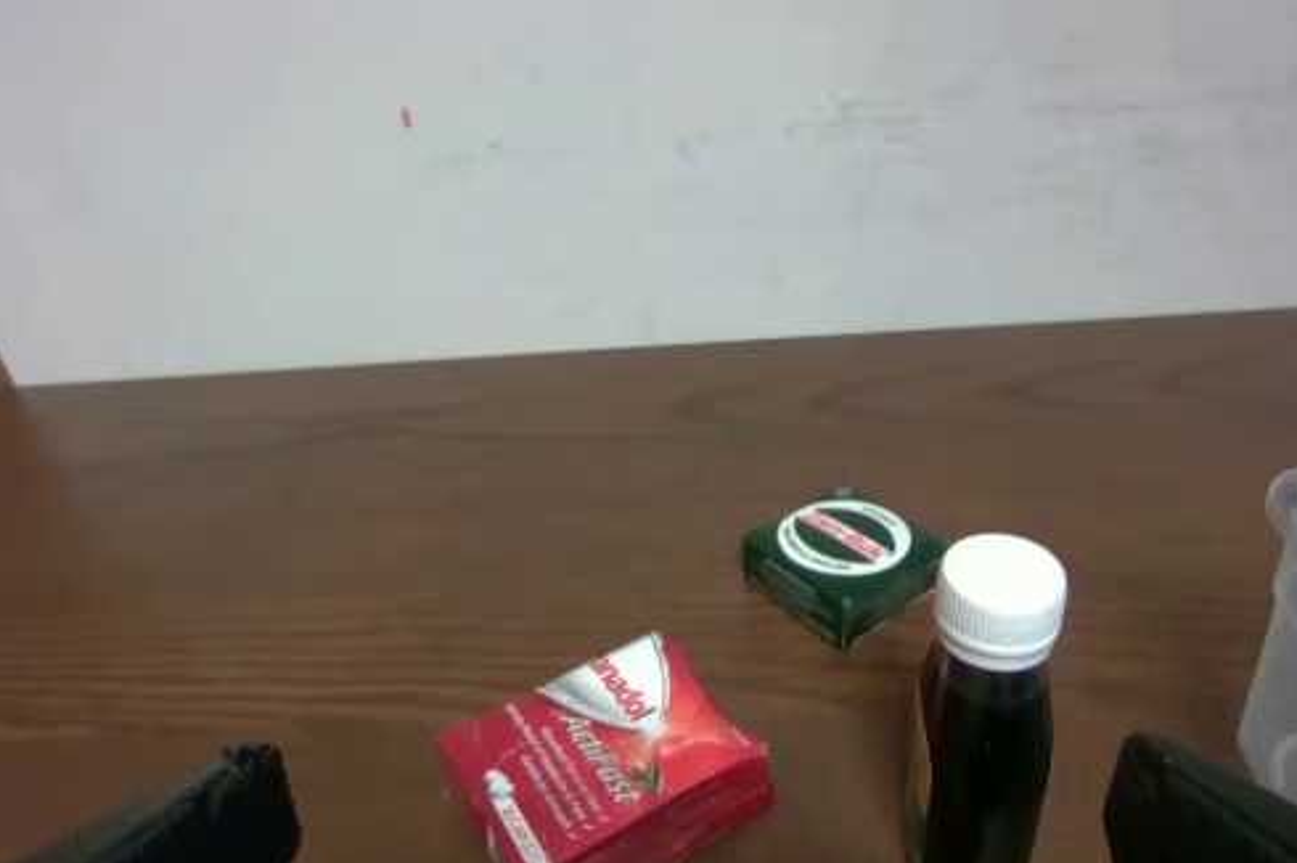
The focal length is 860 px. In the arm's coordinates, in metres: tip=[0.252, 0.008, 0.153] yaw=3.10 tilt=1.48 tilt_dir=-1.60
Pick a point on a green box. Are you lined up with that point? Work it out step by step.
Green box: pixel (840, 559)
Where the gripper would land if it went straight down: below the image
Gap right in the image ≈ 0.057 m
Gap up in the image ≈ 0.224 m
Image right, in the arm's axes = (cos(yaw), sin(yaw)) = (cos(3.10), sin(3.10)) = (-0.999, 0.042)
Image up, in the arm's axes = (-sin(yaw), cos(yaw)) = (-0.042, -0.999)
Move = gap right × image right + gap up × image up = 0.057 × (-0.999, 0.042) + 0.224 × (-0.042, -0.999) = (-0.066, -0.221) m
Goal = tip + move = (0.252, 0.008) + (-0.066, -0.221) = (0.186, -0.213) m
Length of the move = √((-0.066)² + (-0.221)²) = 0.231 m
Lined up (within 0.02 m)? 0.231 ≥ 0.02, so no
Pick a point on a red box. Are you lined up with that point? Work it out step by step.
Red box: pixel (604, 771)
Where the gripper would land if it went straight down: below the image
Gap right in the image ≈ -0.031 m
Gap up in the image ≈ 0.114 m
Image right, in the arm's axes = (cos(yaw), sin(yaw)) = (cos(3.10), sin(3.10)) = (-0.999, 0.042)
Image up, in the arm's axes = (-sin(yaw), cos(yaw)) = (-0.042, -0.999)
Move = gap right × image right + gap up × image up = -0.031 × (-0.999, 0.042) + 0.114 × (-0.042, -0.999) = (0.026, -0.115) m
Goal = tip + move = (0.252, 0.008) + (0.026, -0.115) = (0.278, -0.107) m
Length of the move = √(0.026² + (-0.115)²) = 0.118 m
Lined up (within 0.02 m)? 0.118 ≥ 0.02, so no
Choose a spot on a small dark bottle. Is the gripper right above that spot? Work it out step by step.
Small dark bottle: pixel (980, 755)
Where the gripper would land if it went straight down: below the image
Gap right in the image ≈ 0.070 m
Gap up in the image ≈ 0.087 m
Image right, in the arm's axes = (cos(yaw), sin(yaw)) = (cos(3.10), sin(3.10)) = (-0.999, 0.042)
Image up, in the arm's axes = (-sin(yaw), cos(yaw)) = (-0.042, -0.999)
Move = gap right × image right + gap up × image up = 0.070 × (-0.999, 0.042) + 0.087 × (-0.042, -0.999) = (-0.074, -0.084) m
Goal = tip + move = (0.252, 0.008) + (-0.074, -0.084) = (0.178, -0.076) m
Length of the move = √((-0.074)² + (-0.084)²) = 0.112 m
Lined up (within 0.02 m)? 0.112 ≥ 0.02, so no
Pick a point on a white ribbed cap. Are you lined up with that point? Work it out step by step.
White ribbed cap: pixel (999, 578)
Where the gripper would land if it went straight down: below the image
Gap right in the image ≈ 0.074 m
Gap up in the image ≈ 0.102 m
Image right, in the arm's axes = (cos(yaw), sin(yaw)) = (cos(3.10), sin(3.10)) = (-0.999, 0.042)
Image up, in the arm's axes = (-sin(yaw), cos(yaw)) = (-0.042, -0.999)
Move = gap right × image right + gap up × image up = 0.074 × (-0.999, 0.042) + 0.102 × (-0.042, -0.999) = (-0.078, -0.099) m
Goal = tip + move = (0.252, 0.008) + (-0.078, -0.099) = (0.174, -0.091) m
Length of the move = √((-0.078)² + (-0.099)²) = 0.126 m
Lined up (within 0.02 m)? 0.126 ≥ 0.02, so no
